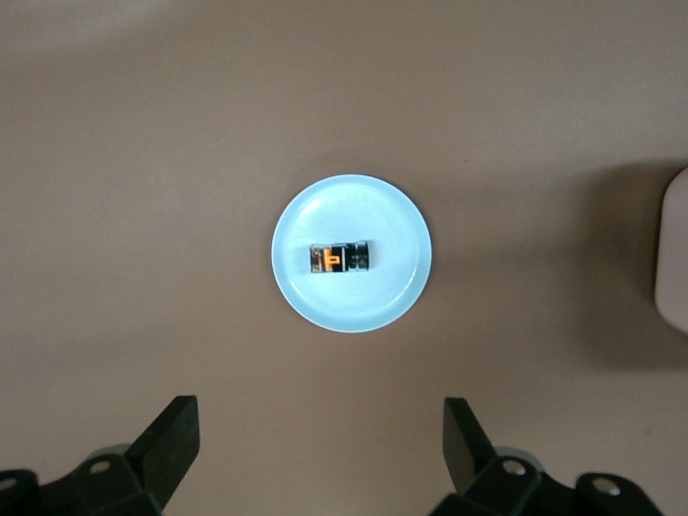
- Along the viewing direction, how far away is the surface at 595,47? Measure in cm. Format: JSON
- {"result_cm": 45.6}
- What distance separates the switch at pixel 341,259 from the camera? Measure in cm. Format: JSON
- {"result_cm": 46.9}
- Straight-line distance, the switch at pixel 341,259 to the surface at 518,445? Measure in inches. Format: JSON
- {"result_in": 13.5}
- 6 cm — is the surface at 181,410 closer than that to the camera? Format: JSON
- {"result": false}
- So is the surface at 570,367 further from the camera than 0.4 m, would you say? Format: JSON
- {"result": true}
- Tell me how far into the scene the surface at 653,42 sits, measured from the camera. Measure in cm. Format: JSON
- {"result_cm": 45.4}
